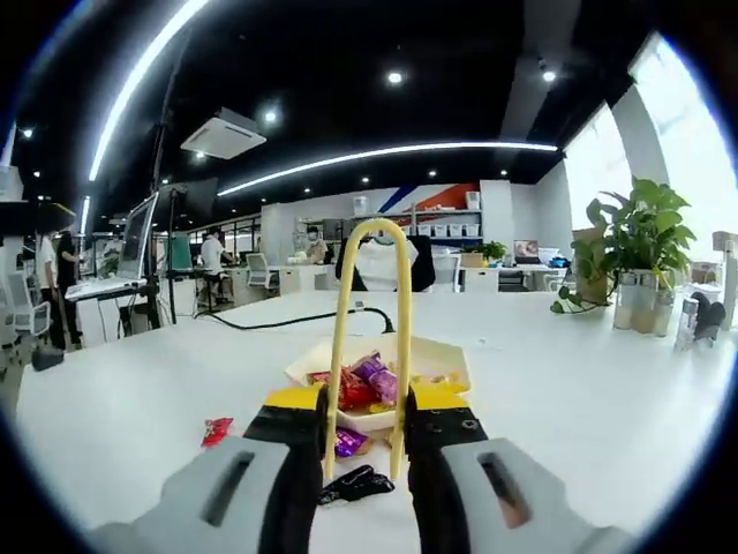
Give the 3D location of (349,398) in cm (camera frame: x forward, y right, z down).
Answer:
(20.9, -1.6, 11.7)

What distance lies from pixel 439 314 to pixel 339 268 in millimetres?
677

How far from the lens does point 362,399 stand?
0.681ft

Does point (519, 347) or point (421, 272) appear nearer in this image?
point (519, 347)

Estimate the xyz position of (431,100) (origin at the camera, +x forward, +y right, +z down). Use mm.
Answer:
(2402, 823, -2206)

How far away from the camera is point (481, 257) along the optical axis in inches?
97.69

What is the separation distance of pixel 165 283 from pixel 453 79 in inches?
136.73

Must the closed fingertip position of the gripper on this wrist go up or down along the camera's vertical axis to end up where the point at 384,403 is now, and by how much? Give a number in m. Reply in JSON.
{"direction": "down", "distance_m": 0.056}

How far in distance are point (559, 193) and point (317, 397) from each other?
4564mm

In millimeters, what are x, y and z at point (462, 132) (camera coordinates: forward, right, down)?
(3039, 1478, -2202)

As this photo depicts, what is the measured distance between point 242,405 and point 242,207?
20.698 feet

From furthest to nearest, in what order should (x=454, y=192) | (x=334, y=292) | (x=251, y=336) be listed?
(x=454, y=192) → (x=334, y=292) → (x=251, y=336)

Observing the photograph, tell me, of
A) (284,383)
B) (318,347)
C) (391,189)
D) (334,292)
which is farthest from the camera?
(391,189)

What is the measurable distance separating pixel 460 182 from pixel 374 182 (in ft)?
6.46

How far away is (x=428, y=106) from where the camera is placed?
2532 millimetres

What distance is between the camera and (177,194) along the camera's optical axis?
133.7cm

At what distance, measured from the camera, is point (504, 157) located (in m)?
3.63

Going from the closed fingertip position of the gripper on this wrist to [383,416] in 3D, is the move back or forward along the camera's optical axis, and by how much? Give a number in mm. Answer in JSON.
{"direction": "forward", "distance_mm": 40}

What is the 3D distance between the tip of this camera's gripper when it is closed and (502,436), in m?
0.14

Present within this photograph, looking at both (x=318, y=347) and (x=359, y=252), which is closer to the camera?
(x=318, y=347)

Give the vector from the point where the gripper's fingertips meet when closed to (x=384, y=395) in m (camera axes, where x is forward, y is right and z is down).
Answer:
(0.066, 0.004, 0.049)

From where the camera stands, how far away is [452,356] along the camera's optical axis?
0.29 m

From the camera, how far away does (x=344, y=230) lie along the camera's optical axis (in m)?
3.96

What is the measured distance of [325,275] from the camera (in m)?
3.93

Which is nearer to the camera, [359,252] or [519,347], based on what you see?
[519,347]

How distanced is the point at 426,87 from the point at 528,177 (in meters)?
3.16

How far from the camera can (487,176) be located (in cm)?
445.5
